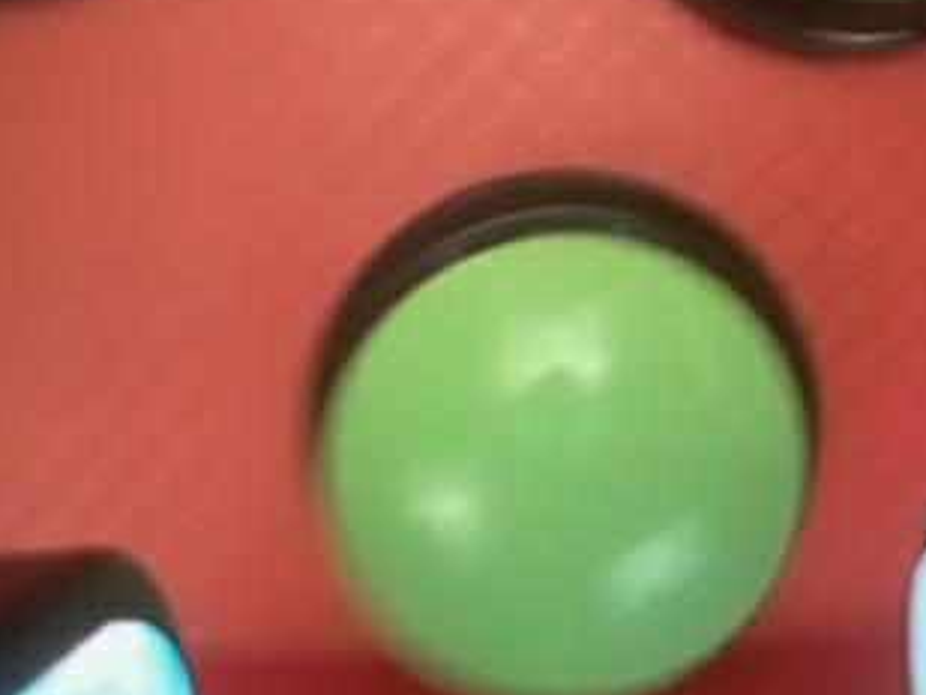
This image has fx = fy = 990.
Not the length, the width: how wide is the green button? A rough figure will do. Use a full sentence.
The width of the green button is 7 cm.
how far away is the green button from the camera in this shot
A rough figure will do. Use a full sentence.
The green button is at a depth of 14 cm.
